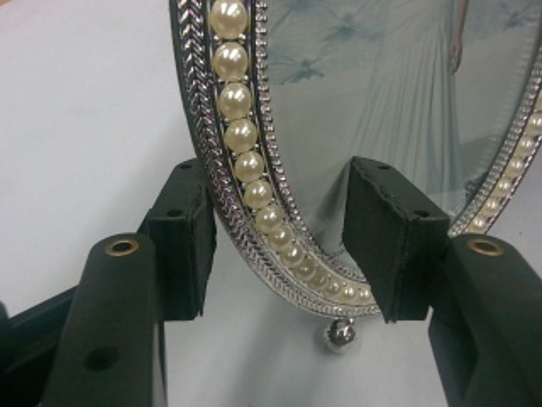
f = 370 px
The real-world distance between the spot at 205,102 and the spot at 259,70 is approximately 1.4 cm.
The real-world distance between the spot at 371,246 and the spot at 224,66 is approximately 5.5 cm.
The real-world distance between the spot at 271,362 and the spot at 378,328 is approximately 4.4 cm.
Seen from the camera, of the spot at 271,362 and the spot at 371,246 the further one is the spot at 271,362.
